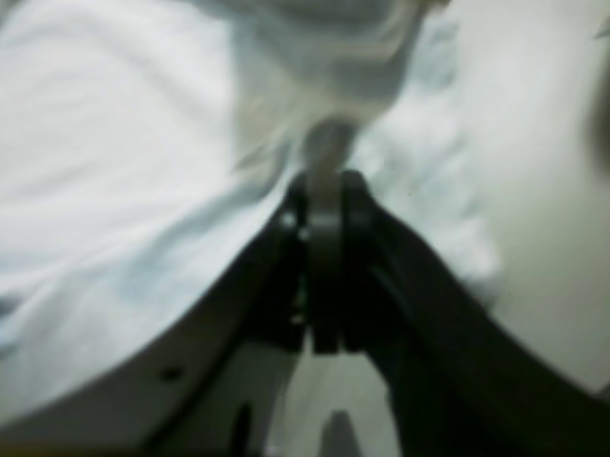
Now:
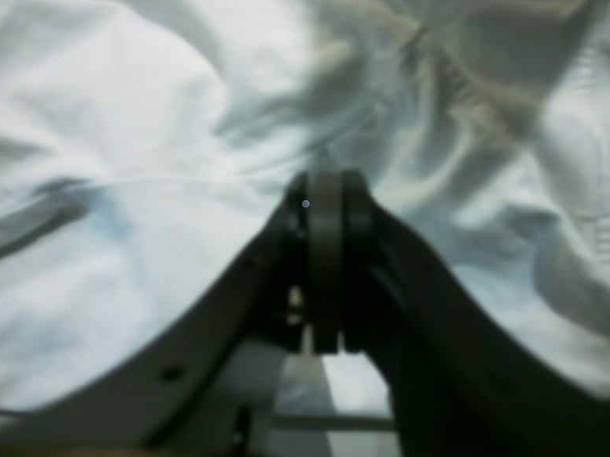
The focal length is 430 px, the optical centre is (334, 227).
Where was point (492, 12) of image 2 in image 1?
[347, 58]
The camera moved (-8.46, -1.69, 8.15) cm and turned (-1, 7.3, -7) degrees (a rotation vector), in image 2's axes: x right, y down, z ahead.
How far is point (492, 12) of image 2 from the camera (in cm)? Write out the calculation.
In image 1: (347, 58)
Lens distortion: small
Without the rotation = (347, 58) rotated by (1, -7.3, 7) degrees = (313, 49)
Parallax in x = 313 - 492 = -179 px
Pixels from centre = 313 - 334 = -21 px
Depth = (focal length * move right - pixels from centre * move ahead) / parallax = (430 * (-8.46) - (-21) * 8.15) / (-179) = (-3637.8 - (-171.15)) / (-179) = -3466.65 / (-179) = 19.4 cm
